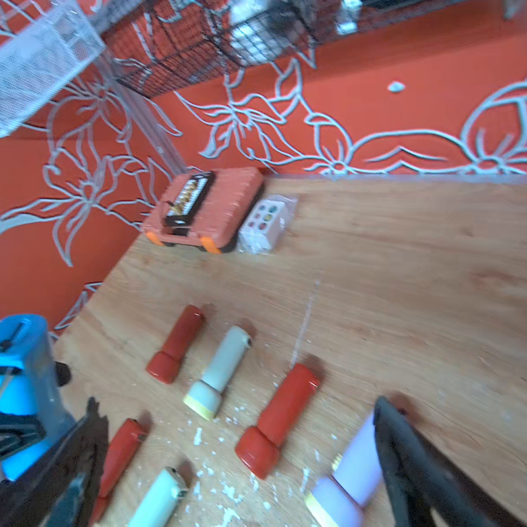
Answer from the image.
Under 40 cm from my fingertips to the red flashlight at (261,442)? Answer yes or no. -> Yes.
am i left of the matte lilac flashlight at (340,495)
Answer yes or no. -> Yes.
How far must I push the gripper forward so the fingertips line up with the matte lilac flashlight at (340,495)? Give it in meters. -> It's 0.089 m.
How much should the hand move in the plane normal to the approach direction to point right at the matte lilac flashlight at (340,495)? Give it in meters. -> Move 0.092 m right and 0.215 m down.
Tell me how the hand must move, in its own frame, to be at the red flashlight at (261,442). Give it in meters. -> Move the gripper 0.023 m right, 0.232 m down and 0.147 m forward.
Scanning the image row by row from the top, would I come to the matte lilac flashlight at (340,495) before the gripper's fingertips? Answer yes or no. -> No.
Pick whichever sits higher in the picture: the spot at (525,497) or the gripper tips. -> The gripper tips are higher in the picture.
